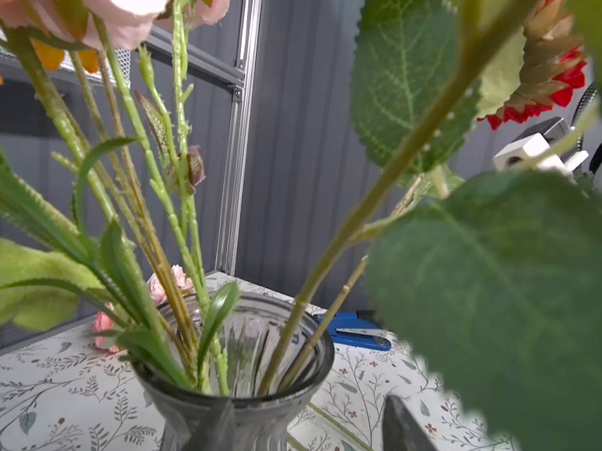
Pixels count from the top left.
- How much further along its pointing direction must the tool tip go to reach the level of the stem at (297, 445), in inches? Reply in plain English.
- I'd say 6.1 inches.
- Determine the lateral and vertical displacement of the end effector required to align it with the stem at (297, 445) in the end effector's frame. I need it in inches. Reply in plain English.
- 0.3 inches to the left and 10.9 inches down to line up with the stem at (297, 445).
